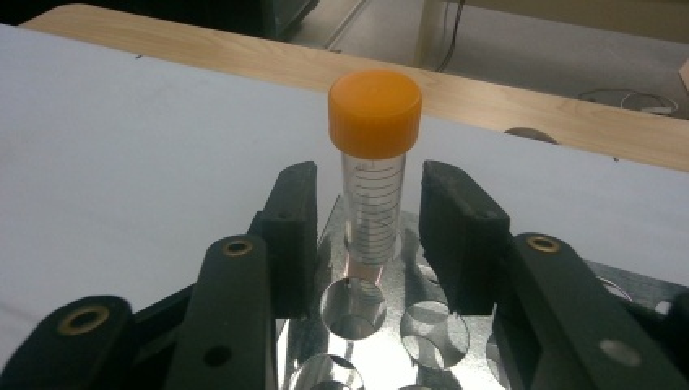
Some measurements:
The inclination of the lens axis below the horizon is 51 deg.
